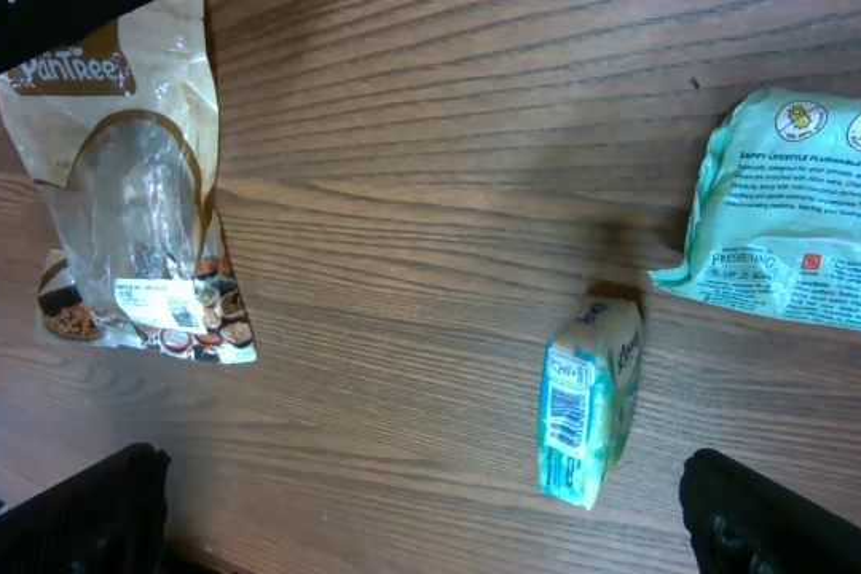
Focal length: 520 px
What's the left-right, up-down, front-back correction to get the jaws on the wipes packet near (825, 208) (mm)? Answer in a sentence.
Measured from the fingertips in the gripper frame, the wipes packet near (825, 208) lies 121 millimeters to the right, 26 millimeters up and 85 millimeters forward.

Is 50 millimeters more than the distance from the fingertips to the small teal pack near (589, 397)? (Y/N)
N

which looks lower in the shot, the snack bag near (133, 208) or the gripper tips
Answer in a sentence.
The gripper tips are lower in the shot.

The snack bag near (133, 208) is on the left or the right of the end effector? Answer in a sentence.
The side of the gripper that the snack bag near (133, 208) is on is the left.

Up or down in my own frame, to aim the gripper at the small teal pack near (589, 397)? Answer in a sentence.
In the tool frame, pointing straight at the small teal pack near (589, 397) requires the gripper to move down.

